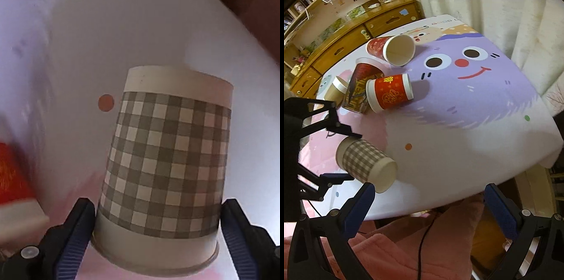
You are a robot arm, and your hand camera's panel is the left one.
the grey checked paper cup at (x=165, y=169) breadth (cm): 5.0
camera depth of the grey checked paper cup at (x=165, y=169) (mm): 92
